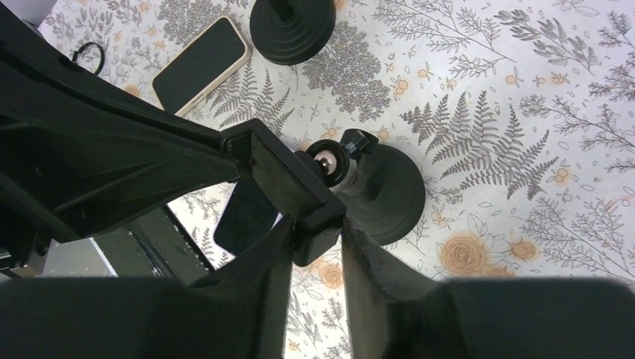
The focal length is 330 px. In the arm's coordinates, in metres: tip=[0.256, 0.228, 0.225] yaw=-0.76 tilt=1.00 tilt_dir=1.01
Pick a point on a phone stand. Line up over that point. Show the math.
Phone stand: pixel (292, 24)
Spot straight below the gripper: (318, 222)
Error right in the picture ≈ -0.101 m
Error up in the picture ≈ 0.235 m
Picture right, in the arm's axes = (cos(yaw), sin(yaw)) = (cos(-0.76), sin(-0.76)) = (0.725, -0.689)
Picture up, in the arm's axes = (-sin(yaw), cos(yaw)) = (0.689, 0.725)
Move = error right × picture right + error up × picture up = -0.101 × (0.725, -0.689) + 0.235 × (0.689, 0.725) = (0.089, 0.240) m
Goal = tip + move = (0.256, 0.228) + (0.089, 0.240) = (0.345, 0.468) m
Length of the move = √(0.089² + 0.240²) = 0.256 m
Lined up before moving (within 0.02 m)? 0.256 ≥ 0.02, so no
